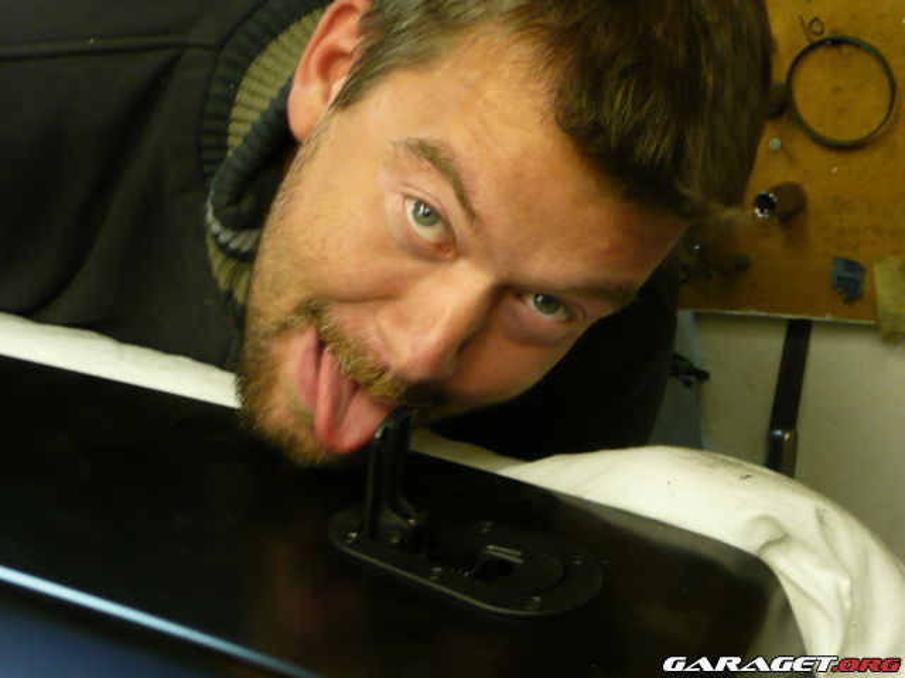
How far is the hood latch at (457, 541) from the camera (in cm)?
89.4
